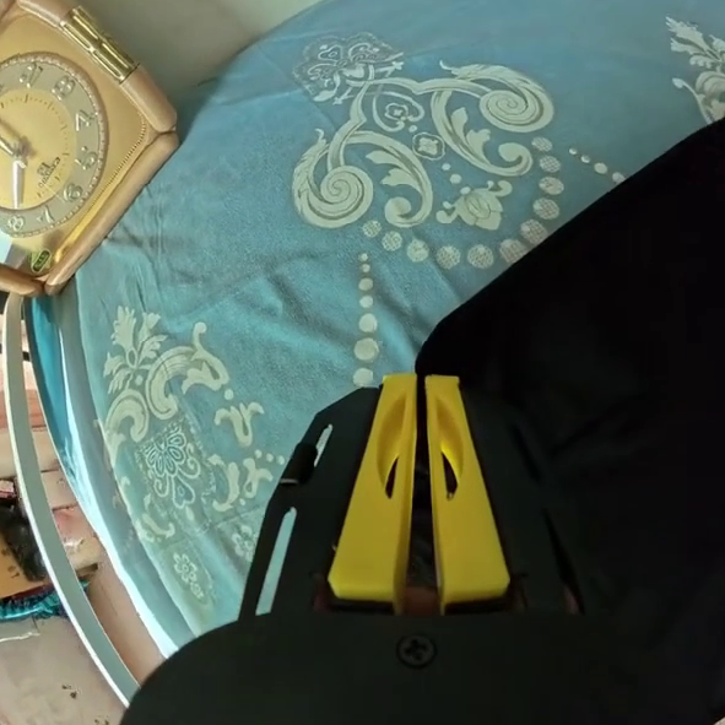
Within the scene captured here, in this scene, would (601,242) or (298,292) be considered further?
(298,292)

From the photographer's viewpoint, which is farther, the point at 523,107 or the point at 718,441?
the point at 523,107

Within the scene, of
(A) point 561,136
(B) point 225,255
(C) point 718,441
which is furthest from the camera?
(B) point 225,255

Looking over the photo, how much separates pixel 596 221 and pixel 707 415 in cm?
17.2

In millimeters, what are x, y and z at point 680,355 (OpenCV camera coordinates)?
(227, -10, 181)

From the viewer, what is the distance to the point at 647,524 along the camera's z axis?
18.0 cm

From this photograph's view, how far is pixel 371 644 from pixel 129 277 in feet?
1.69

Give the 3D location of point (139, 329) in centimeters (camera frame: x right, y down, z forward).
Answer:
(-28.5, -4.6, 39.4)

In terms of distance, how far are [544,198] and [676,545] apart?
0.30 m

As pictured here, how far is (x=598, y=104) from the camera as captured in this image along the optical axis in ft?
0.74

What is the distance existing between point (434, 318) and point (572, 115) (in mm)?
238

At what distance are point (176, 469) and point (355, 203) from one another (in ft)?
1.11

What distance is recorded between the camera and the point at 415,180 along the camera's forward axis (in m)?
0.28

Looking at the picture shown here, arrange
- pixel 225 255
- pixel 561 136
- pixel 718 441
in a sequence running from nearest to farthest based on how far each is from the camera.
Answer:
pixel 718 441
pixel 561 136
pixel 225 255

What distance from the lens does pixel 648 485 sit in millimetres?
184

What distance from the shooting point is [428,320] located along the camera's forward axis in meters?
0.27

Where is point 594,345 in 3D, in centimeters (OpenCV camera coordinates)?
(15.9, -1.5, 20.4)

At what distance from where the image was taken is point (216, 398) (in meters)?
0.34

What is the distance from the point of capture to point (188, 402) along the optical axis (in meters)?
0.35

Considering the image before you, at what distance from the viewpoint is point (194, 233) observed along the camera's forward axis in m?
0.37

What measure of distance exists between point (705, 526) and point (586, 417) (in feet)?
0.48

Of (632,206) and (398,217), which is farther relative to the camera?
(398,217)

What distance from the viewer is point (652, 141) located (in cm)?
20.6
